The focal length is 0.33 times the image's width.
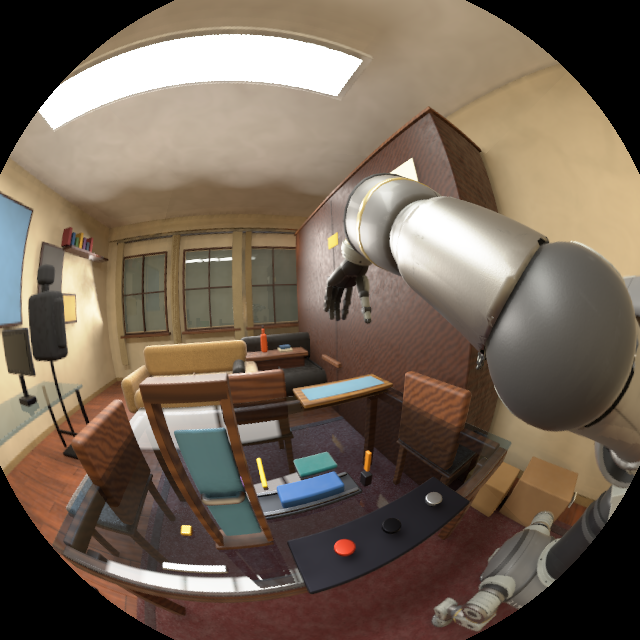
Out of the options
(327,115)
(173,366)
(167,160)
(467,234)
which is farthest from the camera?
(173,366)

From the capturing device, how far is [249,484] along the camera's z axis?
0.266 m

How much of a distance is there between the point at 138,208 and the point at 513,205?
4.571m

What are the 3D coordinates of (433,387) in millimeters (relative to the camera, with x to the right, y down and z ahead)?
(525, 312, 848)

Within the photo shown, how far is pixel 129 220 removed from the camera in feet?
7.959

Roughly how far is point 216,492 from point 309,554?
256 mm

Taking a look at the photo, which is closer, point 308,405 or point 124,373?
point 308,405

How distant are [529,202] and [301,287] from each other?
3029 mm

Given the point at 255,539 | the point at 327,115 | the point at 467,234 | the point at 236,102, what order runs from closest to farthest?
1. the point at 467,234
2. the point at 255,539
3. the point at 236,102
4. the point at 327,115

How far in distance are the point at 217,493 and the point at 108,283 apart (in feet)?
15.032

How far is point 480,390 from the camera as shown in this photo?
916mm

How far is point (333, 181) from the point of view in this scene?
2.538m

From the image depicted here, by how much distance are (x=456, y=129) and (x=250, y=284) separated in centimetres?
350.4

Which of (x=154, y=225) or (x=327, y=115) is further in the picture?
(x=154, y=225)

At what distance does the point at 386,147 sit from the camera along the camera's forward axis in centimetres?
114.0

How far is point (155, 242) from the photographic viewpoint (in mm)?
2889

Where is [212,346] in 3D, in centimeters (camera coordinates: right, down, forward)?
(-131.8, 32.5, 235.6)

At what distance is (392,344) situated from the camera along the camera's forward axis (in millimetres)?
1380

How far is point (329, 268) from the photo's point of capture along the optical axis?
2.251 metres

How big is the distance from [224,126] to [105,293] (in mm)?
3659

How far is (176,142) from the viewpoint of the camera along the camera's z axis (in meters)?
1.229

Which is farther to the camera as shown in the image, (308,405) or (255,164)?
(255,164)

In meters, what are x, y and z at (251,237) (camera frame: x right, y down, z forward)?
(-1.218, -1.467, 3.438)
